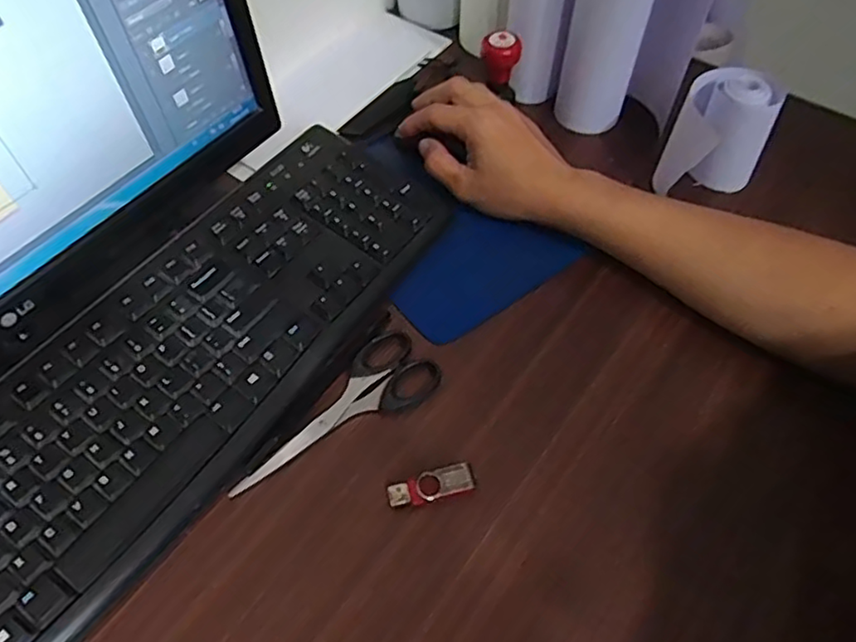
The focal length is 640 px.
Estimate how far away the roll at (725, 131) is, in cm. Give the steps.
Edges: (720, 67), (665, 195)
True size parallel to the image plane ≈ 11.1 cm
Size in the image = √((720 − 665)² + (195 − 67)²) = 139 px
Distance = focal length × true size / size in the image = 640 × 11.1 / 139 = 51.1 cm
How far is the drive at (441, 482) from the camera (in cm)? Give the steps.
Edges: (387, 499), (472, 473)
True size parallel to the image plane ≈ 5.5 cm
Size in the image = √((472 − 387)² + (499 − 473)²) = 89 px
Distance = focal length × true size / size in the image = 640 × 5.5 / 89 = 39.6 cm
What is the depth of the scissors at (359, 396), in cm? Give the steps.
Edges: (398, 332), (232, 498)
True size parallel to the image plane ≈ 15.4 cm
Size in the image = √((398 − 232)² + (498 − 332)²) = 235 px
Distance = focal length × true size / size in the image = 640 × 15.4 / 235 = 41.9 cm
